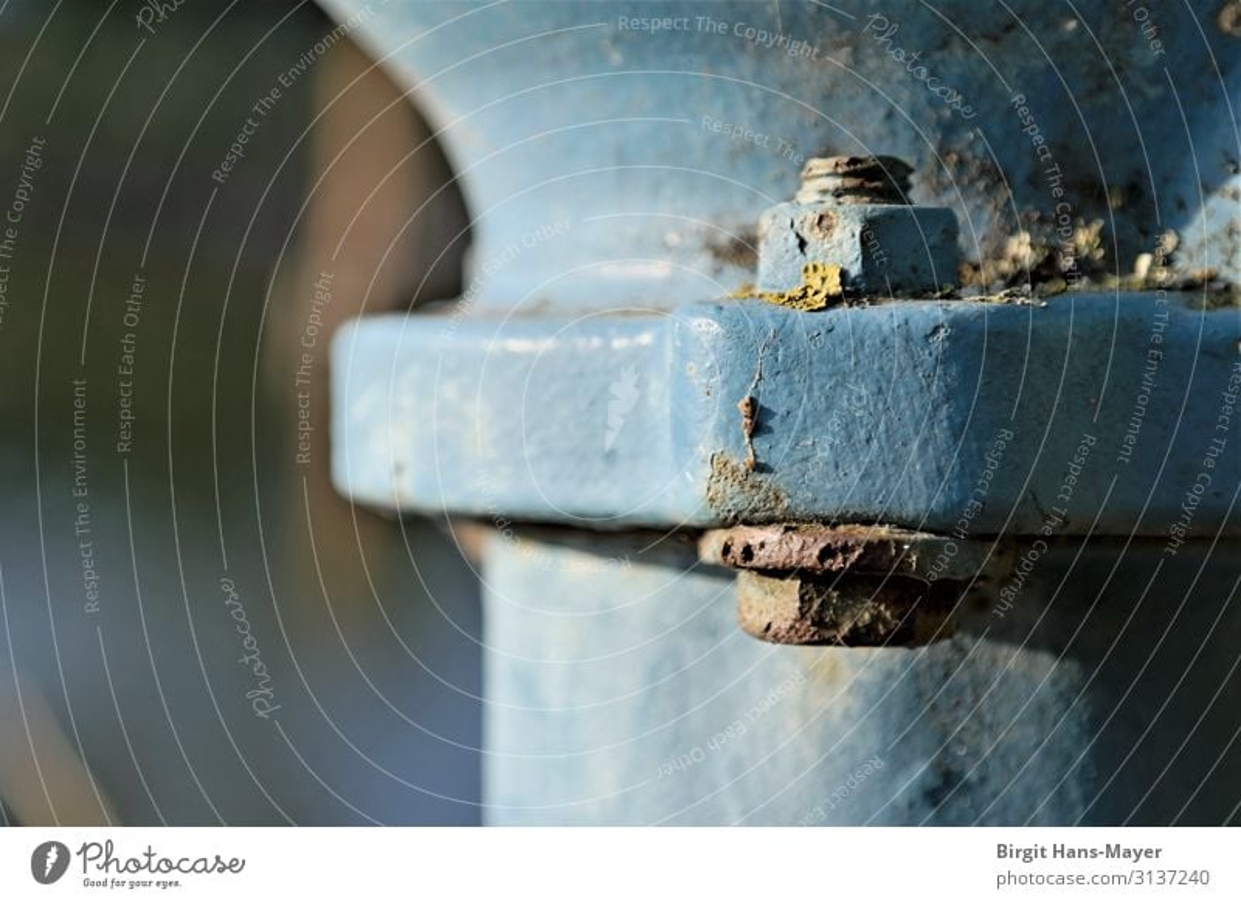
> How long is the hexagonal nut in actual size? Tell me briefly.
Somewhere around 25 millimeters.
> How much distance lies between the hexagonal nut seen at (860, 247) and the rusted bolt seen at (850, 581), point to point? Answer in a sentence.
It comes to 41 millimeters.
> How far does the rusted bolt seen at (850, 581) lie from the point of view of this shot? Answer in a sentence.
The rusted bolt seen at (850, 581) sits about 308 millimeters away.
